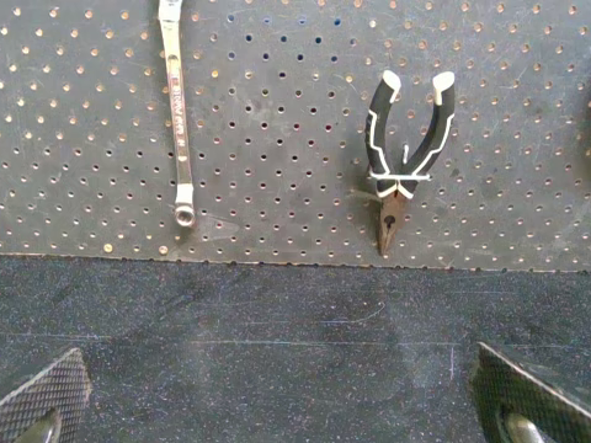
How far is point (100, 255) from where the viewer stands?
367mm

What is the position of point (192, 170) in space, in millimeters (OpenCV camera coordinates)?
(-88, -44, 336)

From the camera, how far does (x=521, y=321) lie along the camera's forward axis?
333 mm

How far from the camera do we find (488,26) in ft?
0.98

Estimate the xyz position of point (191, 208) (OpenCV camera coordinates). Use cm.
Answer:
(-9.0, -1.1, 34.0)

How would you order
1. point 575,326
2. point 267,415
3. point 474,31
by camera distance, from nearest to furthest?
point 267,415, point 474,31, point 575,326

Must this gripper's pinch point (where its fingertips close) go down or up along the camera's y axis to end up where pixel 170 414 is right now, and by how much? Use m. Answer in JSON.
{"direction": "down", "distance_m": 0.083}

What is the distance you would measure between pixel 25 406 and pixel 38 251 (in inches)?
13.56

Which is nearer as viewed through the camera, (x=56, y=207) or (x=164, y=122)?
(x=164, y=122)

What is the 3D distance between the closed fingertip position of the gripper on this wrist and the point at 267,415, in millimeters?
172

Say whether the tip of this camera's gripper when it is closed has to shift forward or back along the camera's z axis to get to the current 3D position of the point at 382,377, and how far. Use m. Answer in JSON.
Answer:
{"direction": "forward", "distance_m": 0.180}

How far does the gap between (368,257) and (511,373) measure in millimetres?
302

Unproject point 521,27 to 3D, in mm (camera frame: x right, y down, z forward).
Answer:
(164, -142, 301)

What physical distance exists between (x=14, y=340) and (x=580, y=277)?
48.8 cm

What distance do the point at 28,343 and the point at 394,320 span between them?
0.28m

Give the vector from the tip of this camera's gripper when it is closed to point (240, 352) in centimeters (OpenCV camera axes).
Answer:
(-3.4, 5.9, 19.0)

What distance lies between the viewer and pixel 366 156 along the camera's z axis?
1.110ft

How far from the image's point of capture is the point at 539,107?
32.7 cm

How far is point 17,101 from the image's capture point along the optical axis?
0.989ft

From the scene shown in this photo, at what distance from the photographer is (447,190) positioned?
35.5cm

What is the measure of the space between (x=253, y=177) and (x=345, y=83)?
106mm

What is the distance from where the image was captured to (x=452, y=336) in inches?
12.34

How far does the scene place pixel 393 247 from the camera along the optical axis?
1.241ft

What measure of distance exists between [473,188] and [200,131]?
0.24 meters

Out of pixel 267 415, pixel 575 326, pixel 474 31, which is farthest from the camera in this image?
pixel 575 326

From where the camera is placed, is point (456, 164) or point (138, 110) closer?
point (138, 110)

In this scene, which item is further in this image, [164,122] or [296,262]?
[296,262]
